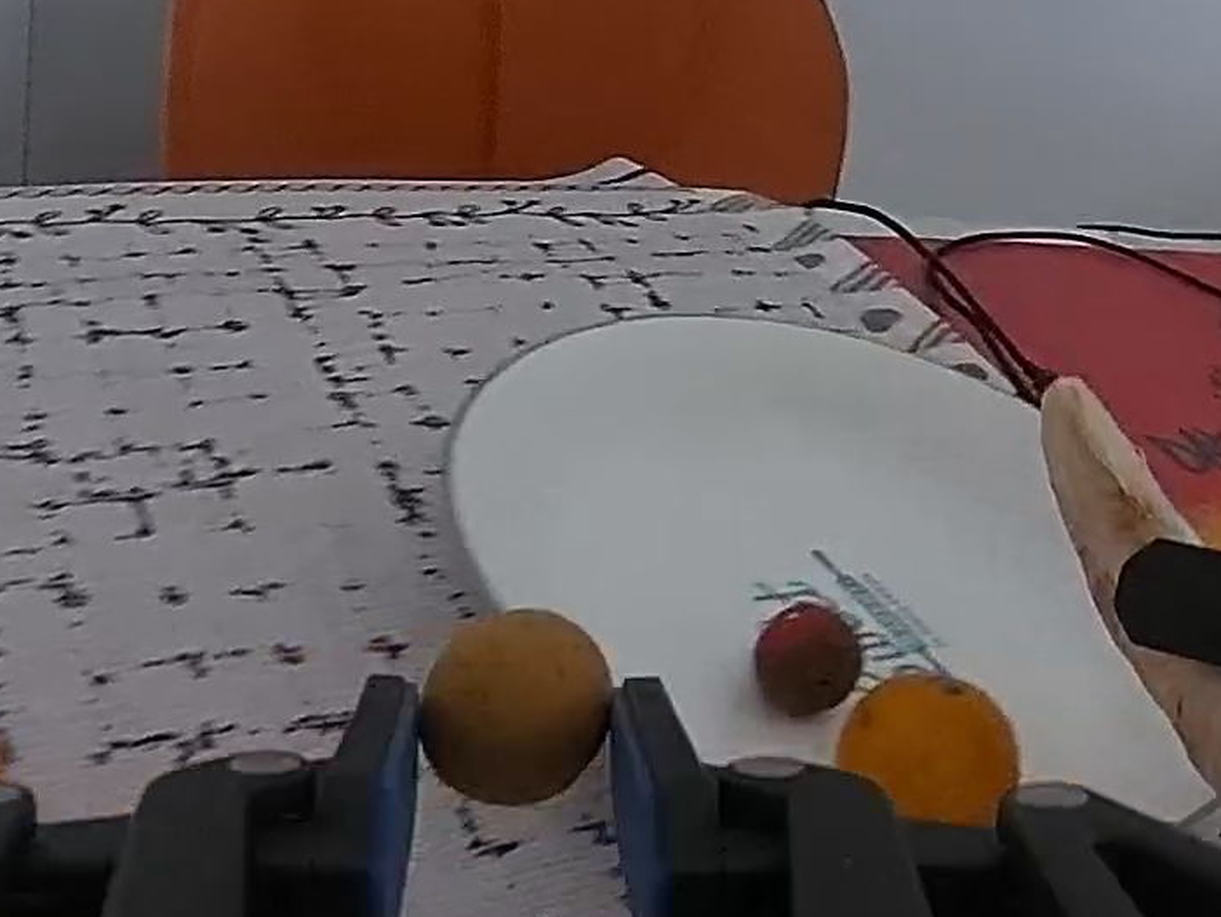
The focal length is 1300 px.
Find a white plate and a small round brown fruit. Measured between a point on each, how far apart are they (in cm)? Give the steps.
White plate: pixel (654, 475), depth ≈ 34.2 cm
Small round brown fruit: pixel (519, 688), depth ≈ 13.6 cm
Difference across the image ≈ 3.7 cm
Depth difference = 34.2 - 13.6 = 20.6 cm
Total distance = √(difference across the image² + depth difference²) = √(3.7² + 20.6²) = 20.9 cm
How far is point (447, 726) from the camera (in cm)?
13.6
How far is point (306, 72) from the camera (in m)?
0.678
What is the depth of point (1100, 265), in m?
0.637
